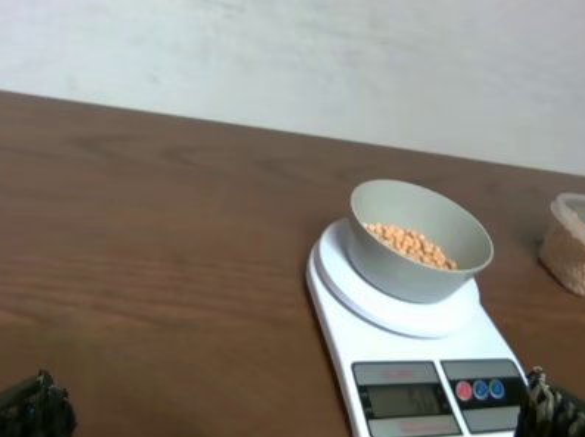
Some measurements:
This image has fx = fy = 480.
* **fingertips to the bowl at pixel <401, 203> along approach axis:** 32.5 centimetres
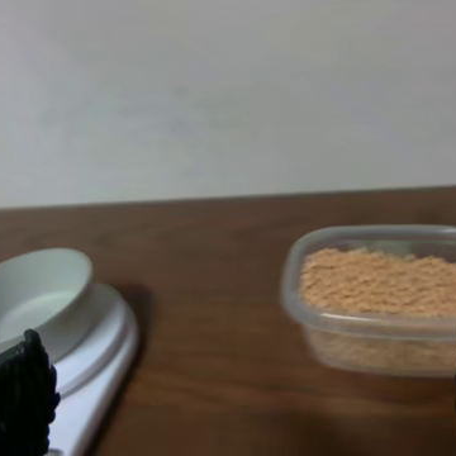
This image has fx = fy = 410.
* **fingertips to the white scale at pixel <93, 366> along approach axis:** 17.0 centimetres
